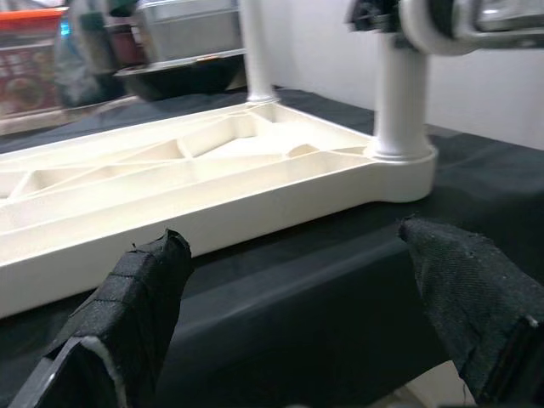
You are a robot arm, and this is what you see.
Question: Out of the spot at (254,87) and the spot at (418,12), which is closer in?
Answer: the spot at (418,12)

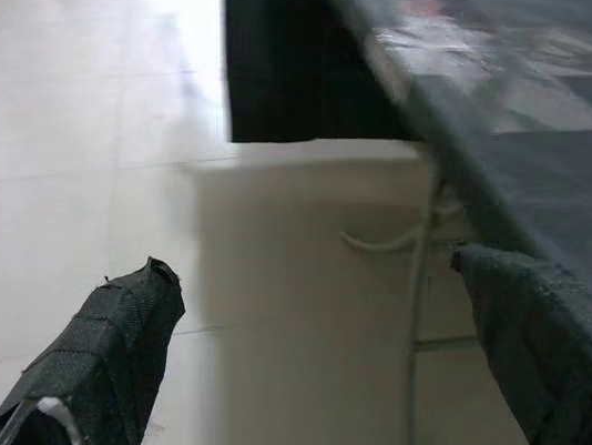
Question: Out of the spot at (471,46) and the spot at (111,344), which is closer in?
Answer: the spot at (111,344)

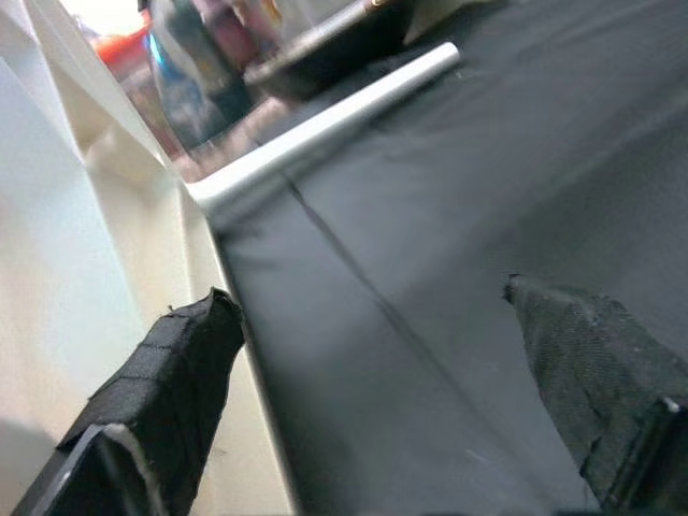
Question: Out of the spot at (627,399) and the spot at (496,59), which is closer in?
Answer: the spot at (627,399)

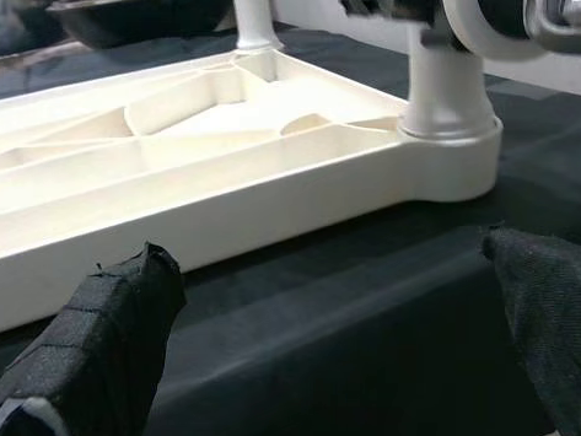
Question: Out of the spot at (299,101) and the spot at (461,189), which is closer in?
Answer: the spot at (461,189)

